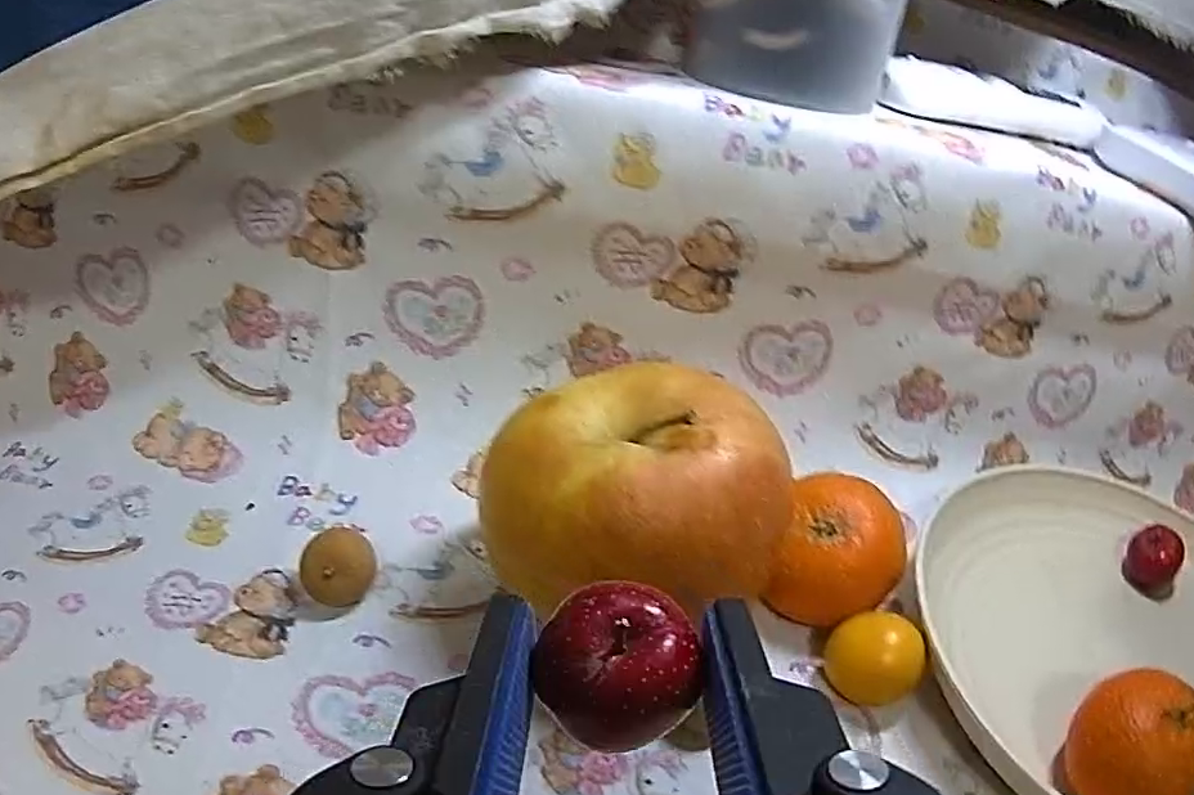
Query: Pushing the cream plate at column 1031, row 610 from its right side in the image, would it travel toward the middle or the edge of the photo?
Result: the middle
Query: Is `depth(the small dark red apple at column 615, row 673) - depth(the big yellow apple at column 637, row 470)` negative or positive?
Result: negative
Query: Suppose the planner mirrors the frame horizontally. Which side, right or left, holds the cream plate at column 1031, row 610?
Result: left
